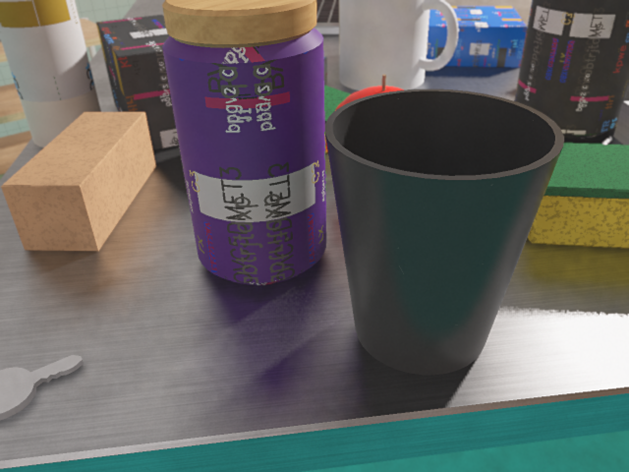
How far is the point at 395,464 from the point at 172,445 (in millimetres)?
1022

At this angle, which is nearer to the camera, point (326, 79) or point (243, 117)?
point (243, 117)

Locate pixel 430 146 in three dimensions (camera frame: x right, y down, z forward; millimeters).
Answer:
(55, -42, 263)

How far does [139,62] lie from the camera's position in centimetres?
42.0

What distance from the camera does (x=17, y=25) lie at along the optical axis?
413 mm

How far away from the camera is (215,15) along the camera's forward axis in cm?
22.7

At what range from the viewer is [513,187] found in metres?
0.186

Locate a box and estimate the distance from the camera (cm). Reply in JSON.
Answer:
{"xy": [479, 36], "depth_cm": 60.8}

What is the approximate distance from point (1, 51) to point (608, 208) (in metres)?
1.360

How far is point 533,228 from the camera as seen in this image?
325 millimetres

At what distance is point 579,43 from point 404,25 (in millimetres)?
170

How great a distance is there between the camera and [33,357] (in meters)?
0.263

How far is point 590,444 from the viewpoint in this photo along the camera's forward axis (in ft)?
3.838

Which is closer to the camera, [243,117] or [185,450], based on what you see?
[185,450]

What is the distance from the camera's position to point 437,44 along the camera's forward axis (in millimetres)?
619

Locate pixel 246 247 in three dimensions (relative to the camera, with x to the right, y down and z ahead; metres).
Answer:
(-0.035, 0.006, 0.284)

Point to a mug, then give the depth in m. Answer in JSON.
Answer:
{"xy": [390, 41], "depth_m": 0.535}

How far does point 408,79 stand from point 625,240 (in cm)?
30.1

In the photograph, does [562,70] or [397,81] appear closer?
[562,70]
